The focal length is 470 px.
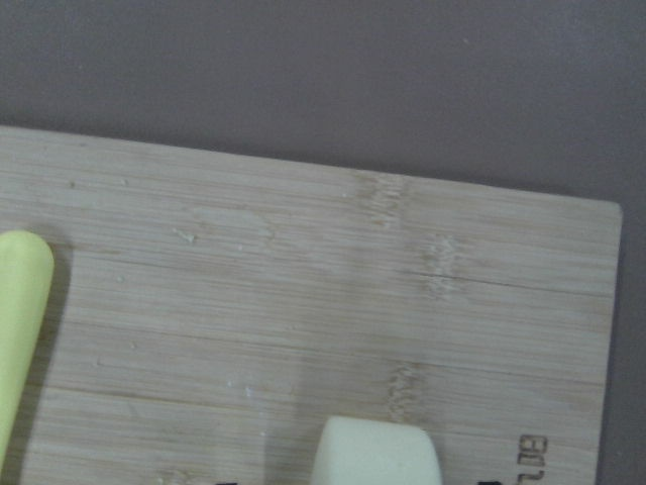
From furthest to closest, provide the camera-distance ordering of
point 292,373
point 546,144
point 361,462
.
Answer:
point 546,144 > point 292,373 > point 361,462

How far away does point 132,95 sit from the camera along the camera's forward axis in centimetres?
17.4

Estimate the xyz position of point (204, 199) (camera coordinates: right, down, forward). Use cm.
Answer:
(-4.0, -1.5, 15.9)

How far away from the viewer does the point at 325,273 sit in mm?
160

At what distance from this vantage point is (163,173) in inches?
6.25

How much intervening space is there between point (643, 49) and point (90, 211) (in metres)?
0.215

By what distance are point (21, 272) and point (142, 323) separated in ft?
0.130

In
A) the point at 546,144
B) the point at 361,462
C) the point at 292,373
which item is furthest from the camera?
the point at 546,144

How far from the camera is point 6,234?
147mm

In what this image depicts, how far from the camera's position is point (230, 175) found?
16.0 cm

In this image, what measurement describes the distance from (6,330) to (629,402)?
21.9 cm

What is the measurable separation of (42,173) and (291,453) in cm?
12.5

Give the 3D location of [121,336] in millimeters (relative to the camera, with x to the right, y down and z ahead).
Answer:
(-67, 31, 156)

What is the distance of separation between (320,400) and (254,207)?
6.9 cm

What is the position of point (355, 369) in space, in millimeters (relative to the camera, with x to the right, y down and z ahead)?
(11, 43, 160)

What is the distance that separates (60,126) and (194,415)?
11.5 cm

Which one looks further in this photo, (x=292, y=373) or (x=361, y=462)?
(x=292, y=373)

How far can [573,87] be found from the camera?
0.181 metres

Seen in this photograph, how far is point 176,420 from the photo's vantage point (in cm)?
15.6

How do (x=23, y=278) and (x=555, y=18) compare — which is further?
(x=555, y=18)

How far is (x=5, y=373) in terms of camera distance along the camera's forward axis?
0.145 meters

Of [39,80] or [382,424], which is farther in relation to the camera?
[39,80]

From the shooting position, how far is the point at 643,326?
179 millimetres
